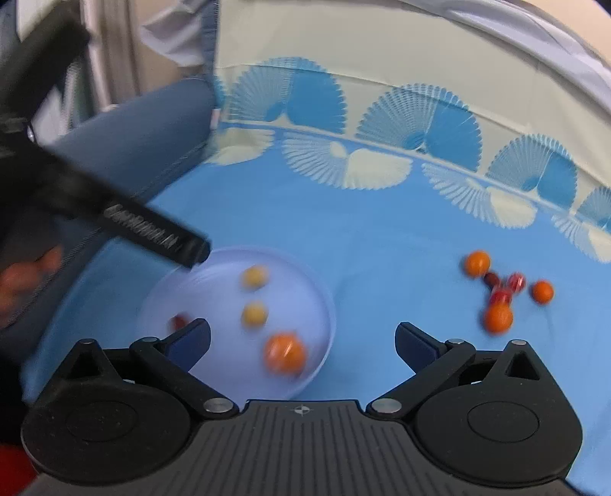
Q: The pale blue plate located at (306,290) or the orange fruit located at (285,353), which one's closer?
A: orange fruit
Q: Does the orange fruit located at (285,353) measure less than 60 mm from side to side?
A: yes
